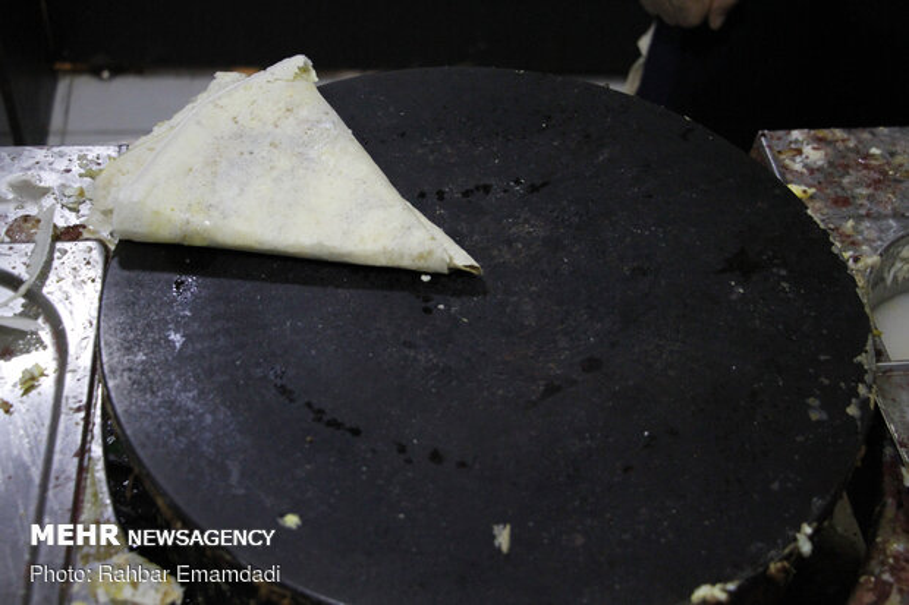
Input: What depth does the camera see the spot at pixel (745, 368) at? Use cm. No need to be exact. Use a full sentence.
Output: The spot at pixel (745, 368) sits 70 cm from the camera.
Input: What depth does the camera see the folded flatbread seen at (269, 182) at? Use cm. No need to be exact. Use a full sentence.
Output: The folded flatbread seen at (269, 182) sits 74 cm from the camera.
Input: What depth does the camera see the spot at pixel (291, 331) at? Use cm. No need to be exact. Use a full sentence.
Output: The spot at pixel (291, 331) sits 70 cm from the camera.
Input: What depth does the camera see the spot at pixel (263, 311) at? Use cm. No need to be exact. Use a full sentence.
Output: The spot at pixel (263, 311) sits 71 cm from the camera.
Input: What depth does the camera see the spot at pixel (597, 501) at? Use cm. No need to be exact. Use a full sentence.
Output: The spot at pixel (597, 501) sits 65 cm from the camera.
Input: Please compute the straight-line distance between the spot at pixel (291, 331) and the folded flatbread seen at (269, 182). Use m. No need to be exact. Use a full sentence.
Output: The actual distance between the spot at pixel (291, 331) and the folded flatbread seen at (269, 182) is close to 0.09 m.
